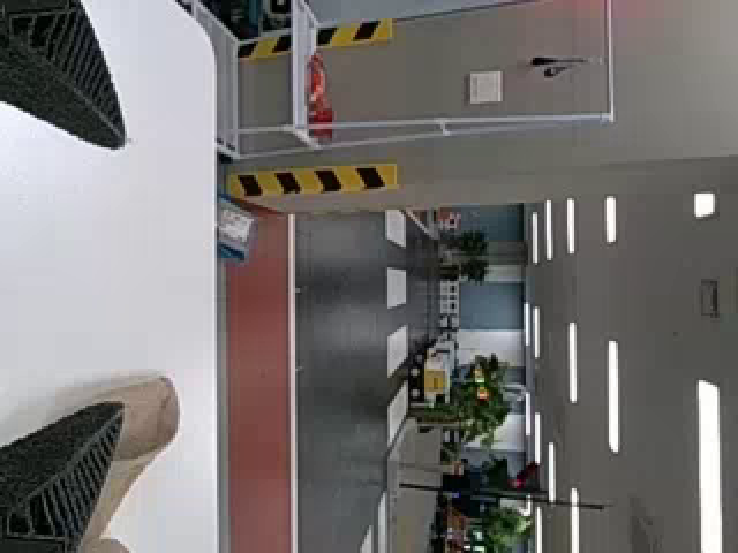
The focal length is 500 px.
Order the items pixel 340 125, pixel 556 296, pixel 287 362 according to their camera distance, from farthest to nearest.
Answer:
1. pixel 556 296
2. pixel 287 362
3. pixel 340 125

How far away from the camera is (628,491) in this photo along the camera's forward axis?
5.510 meters

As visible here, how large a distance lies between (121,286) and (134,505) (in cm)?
20.4

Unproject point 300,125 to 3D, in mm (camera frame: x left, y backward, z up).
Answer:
(255, -1835, 561)

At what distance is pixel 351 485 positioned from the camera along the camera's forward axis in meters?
4.676

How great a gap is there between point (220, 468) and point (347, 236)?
2.822 meters

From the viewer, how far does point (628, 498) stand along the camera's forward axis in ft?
18.068

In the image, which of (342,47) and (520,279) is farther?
(520,279)

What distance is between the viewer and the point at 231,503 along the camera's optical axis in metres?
2.288

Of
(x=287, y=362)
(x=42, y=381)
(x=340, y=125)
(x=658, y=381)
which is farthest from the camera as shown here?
(x=658, y=381)

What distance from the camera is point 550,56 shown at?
6.626 ft

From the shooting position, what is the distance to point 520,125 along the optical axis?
6.536 ft

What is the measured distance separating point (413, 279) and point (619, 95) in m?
7.681

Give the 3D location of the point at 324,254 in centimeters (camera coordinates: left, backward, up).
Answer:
(36.4, -394.8, 17.3)

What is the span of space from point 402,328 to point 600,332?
9.467 ft

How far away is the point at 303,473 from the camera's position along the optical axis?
10.921 feet

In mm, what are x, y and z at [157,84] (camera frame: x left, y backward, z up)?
(213, -483, 194)

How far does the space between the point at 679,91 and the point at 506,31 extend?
0.674 metres

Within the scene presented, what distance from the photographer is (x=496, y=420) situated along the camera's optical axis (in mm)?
9042

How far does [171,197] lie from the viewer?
505mm

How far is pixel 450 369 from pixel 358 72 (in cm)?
777.5

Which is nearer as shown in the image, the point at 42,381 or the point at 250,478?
the point at 42,381

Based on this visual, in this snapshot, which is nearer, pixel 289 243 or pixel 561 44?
pixel 561 44
